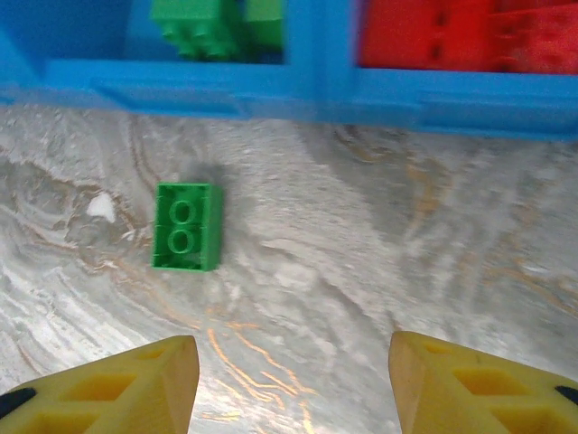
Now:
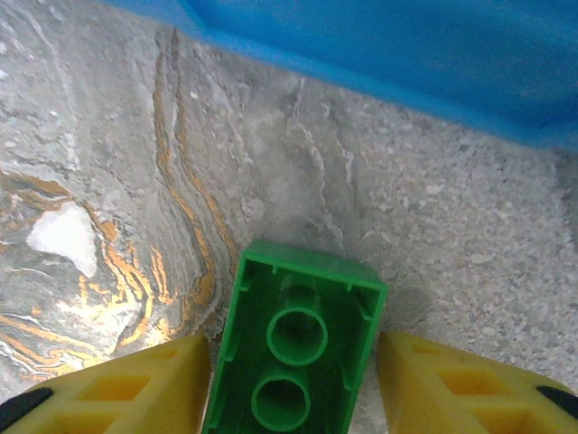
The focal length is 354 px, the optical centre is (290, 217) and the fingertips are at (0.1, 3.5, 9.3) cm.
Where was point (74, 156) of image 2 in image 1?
[102, 172]
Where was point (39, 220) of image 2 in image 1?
[90, 202]
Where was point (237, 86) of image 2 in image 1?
[162, 129]
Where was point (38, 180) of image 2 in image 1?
[89, 185]
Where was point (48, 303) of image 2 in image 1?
[97, 238]
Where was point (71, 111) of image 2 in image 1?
[100, 154]
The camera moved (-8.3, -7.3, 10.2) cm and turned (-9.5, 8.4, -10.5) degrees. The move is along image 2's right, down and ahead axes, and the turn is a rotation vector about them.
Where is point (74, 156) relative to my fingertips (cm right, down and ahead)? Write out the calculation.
Match in image 1: (102, 172)
Lens distortion: small
Corrected for the turn = (102, 172) rotated by (9.5, -8.4, 10.5) degrees = (38, 59)
Shift in y = 59 - 156 = -97 px
Pixels from centre = 59 - 217 = -158 px
Depth = (focal length · move down - pixels from centre · move ahead) / shift = (354 · (-7.3) - (-158) · 10.2) / (-97) = (-2584.2 - (-1611.6)) / (-97) = -972.6 / (-97) = 10.0 cm
Right of the camera = (x - centre x) · depth / focal length = (74 - 290) · 10.0 / 354 = -6.1 cm
Down from the camera = (y - centre y) · depth / focal length = (156 - 217) · 10.0 / 354 = -1.7 cm
From the fingertips = (right, down, depth) - fingertips = (-6.1, -1.7, 10.0) - (0.1, 3.5, 9.3) = (-6.2, -5.2, 0.7) cm
Between the fingers? no
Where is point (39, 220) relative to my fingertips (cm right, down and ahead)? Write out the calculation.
Match in image 1: (90, 202)
Lens distortion: small
Corrected for the turn = (90, 202) rotated by (9.5, -8.4, 10.5) degrees = (20, 91)
Shift in y = 91 - 220 = -129 px
Pixels from centre = 91 - 217 = -126 px
Depth = (focal length · move down - pixels from centre · move ahead) / shift = (354 · (-7.3) - (-126) · 10.2) / (-129) = (-2584.2 - (-1285.2)) / (-129) = -1299 / (-129) = 10.1 cm
Right of the camera = (x - centre x) · depth / focal length = (39 - 290) · 10.1 / 354 = -7.2 cm
Down from the camera = (y - centre y) · depth / focal length = (220 - 217) · 10.1 / 354 = 0.1 cm
From the fingertips = (right, down, depth) - fingertips = (-7.2, 0.1, 10.1) - (0.1, 3.5, 9.3) = (-7.3, -3.4, 0.8) cm
Between the fingers? no
